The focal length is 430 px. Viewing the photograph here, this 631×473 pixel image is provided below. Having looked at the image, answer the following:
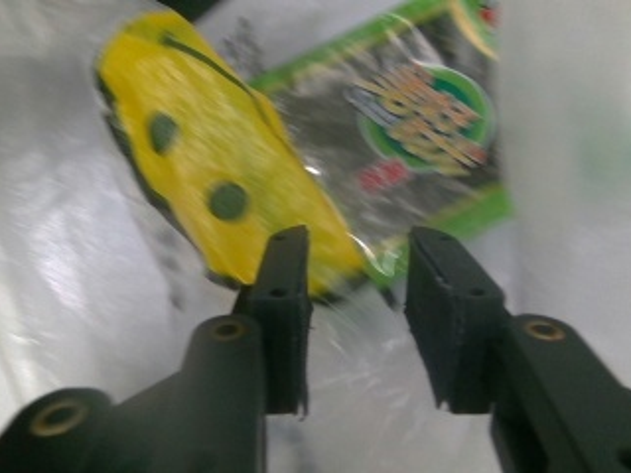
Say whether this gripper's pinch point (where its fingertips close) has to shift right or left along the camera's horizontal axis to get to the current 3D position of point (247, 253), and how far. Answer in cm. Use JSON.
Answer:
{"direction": "left", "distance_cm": 3.2}

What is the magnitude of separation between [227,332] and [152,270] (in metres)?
0.123

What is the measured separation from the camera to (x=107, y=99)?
0.495 ft

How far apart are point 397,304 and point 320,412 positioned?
0.048 metres

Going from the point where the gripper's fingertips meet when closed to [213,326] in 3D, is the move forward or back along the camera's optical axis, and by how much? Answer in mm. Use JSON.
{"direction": "back", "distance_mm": 39}

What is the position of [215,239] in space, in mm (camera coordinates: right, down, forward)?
(-32, 1, 140)

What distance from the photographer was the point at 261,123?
0.484ft

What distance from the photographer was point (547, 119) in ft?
0.595

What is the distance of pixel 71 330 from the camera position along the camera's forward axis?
0.182m

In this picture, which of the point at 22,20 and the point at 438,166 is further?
the point at 22,20

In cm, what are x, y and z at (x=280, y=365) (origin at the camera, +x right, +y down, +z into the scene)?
(-0.6, 2.3, 7.8)

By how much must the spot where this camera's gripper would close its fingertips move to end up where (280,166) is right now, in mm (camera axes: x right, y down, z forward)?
(-22, -31, 38)

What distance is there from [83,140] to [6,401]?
0.392 feet

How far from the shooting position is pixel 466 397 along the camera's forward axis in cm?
8.0

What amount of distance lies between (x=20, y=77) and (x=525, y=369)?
245mm

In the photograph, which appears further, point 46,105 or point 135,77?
point 46,105

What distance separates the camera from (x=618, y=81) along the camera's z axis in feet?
0.599

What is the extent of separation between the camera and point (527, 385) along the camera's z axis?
63 millimetres

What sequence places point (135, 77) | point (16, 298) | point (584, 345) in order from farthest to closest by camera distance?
point (16, 298), point (135, 77), point (584, 345)

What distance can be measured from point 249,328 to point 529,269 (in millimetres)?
127

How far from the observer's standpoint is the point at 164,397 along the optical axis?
0.066 metres

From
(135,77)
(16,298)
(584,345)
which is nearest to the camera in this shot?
(584,345)

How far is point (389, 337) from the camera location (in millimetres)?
158

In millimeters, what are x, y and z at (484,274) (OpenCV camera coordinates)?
(33, 8, 83)

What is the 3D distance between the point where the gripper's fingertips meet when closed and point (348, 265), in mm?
34

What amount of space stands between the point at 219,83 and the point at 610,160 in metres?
0.156

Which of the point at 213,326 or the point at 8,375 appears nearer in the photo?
the point at 213,326
